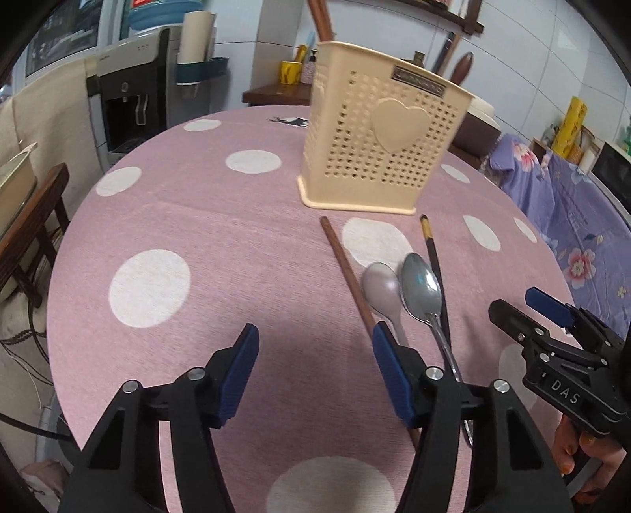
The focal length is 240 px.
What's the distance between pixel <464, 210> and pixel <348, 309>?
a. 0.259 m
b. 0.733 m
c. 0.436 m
a.

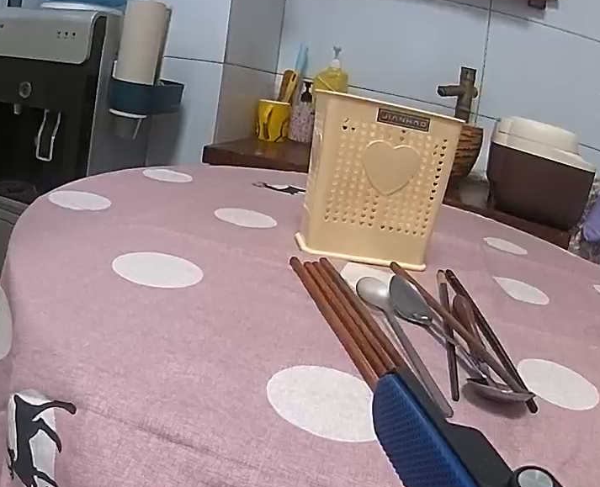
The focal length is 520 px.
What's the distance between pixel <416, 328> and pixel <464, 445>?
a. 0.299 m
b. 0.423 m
a.

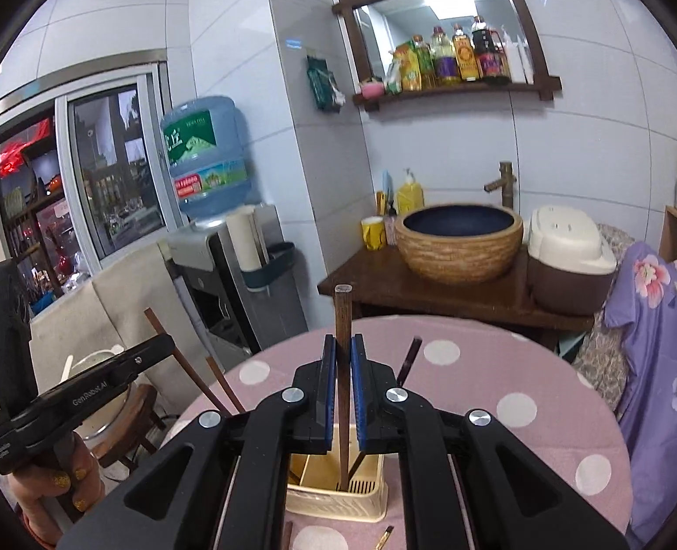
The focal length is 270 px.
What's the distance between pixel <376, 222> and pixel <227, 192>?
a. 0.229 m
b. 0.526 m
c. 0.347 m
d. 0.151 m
b.

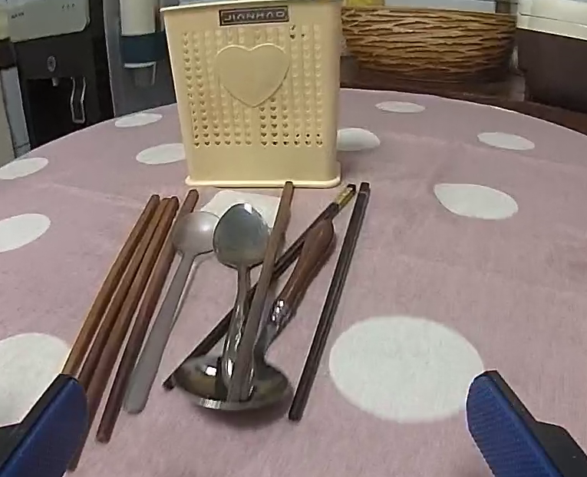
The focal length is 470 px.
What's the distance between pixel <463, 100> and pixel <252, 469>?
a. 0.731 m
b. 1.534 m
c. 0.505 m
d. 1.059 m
a.

